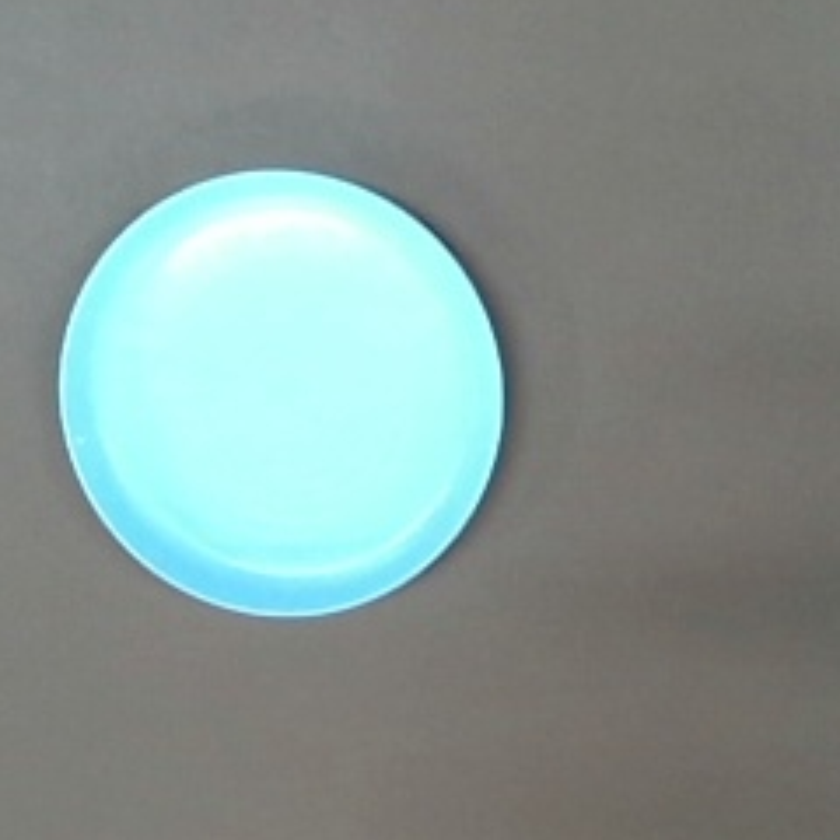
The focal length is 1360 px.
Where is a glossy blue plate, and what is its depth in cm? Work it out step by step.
Position in the image: (285, 397)
Endpoints: (123, 235), (442, 554)
Span in the image = sqrt((442 - 123)^2 + (554 - 235)^2) = 451 px
True span: about 18.7 cm
Distance from the camera = focal length * true span / span in the image = 1360 * 18.7 / 451 = 56.4 cm
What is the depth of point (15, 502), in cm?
59.7
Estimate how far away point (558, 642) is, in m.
0.597
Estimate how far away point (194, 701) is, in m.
0.613
